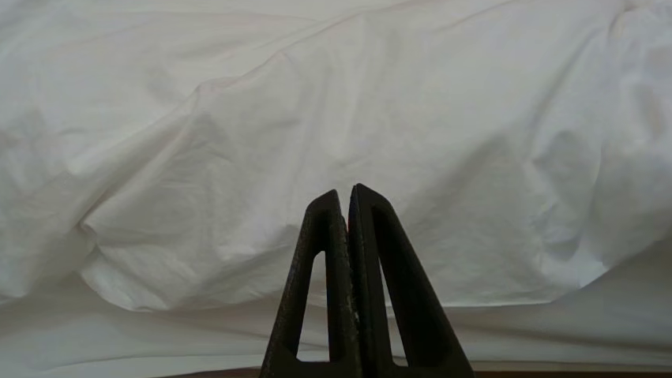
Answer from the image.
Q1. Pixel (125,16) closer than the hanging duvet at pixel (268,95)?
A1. No

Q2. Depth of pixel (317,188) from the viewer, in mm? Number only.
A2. 348

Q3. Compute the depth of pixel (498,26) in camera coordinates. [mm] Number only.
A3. 382

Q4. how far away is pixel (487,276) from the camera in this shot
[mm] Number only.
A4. 361

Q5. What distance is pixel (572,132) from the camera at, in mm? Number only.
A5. 372

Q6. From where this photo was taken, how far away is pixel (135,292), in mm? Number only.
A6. 375

